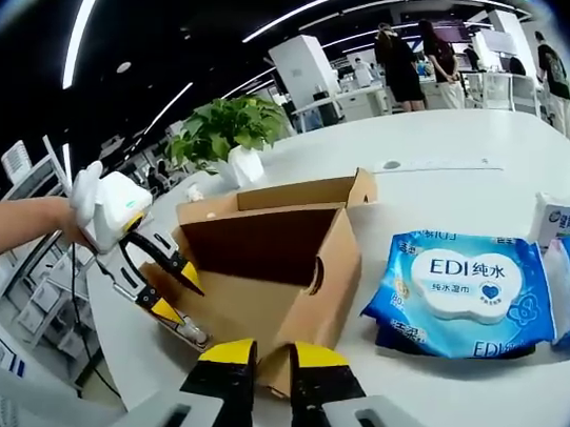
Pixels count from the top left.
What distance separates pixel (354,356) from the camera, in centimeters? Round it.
Around 16 cm.

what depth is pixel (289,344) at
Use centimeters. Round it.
Around 11 cm.

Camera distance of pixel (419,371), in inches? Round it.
Around 5 in.

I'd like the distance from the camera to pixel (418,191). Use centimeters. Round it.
Around 32 cm.

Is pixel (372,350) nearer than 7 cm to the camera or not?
Nope.

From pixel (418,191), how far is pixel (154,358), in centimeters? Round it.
Around 48 cm.

